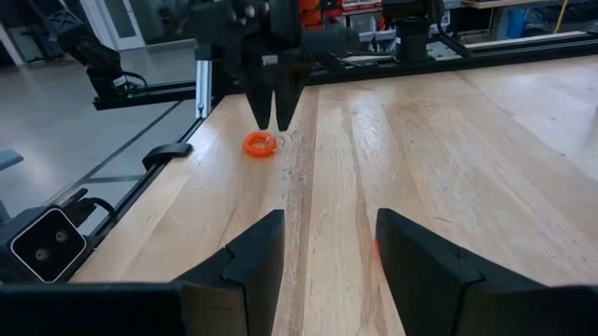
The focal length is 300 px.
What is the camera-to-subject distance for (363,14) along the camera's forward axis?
6.308 feet

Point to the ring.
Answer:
(260, 144)

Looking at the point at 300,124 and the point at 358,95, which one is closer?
the point at 300,124

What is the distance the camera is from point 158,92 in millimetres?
593

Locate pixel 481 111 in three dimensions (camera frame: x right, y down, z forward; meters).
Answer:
(0.230, -0.074, 0.380)

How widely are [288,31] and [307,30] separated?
17 mm

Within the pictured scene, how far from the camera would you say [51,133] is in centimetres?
278.8

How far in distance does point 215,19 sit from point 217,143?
0.191 m

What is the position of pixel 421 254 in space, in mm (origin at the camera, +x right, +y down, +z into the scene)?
(30, 20, 73)

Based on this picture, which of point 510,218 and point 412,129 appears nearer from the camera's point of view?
point 510,218

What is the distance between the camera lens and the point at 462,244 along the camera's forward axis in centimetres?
20.8

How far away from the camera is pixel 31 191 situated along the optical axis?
1.887 metres

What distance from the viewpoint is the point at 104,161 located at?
2105mm

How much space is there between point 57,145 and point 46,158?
0.246 meters

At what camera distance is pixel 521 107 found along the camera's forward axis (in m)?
0.372

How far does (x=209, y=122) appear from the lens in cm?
47.3

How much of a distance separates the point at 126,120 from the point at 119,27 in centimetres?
314.5

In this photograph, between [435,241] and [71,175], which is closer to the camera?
[435,241]
